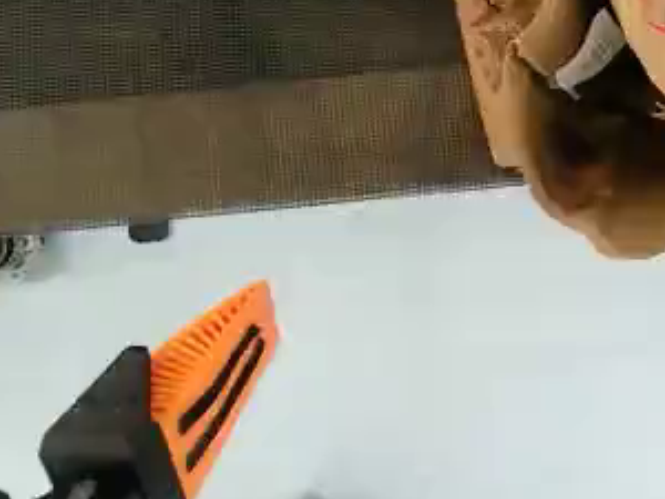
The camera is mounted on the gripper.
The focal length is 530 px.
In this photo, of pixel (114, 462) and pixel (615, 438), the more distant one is pixel (615, 438).
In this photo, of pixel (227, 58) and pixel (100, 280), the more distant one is pixel (100, 280).
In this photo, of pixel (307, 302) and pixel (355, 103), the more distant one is pixel (307, 302).
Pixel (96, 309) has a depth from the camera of 1.316m.
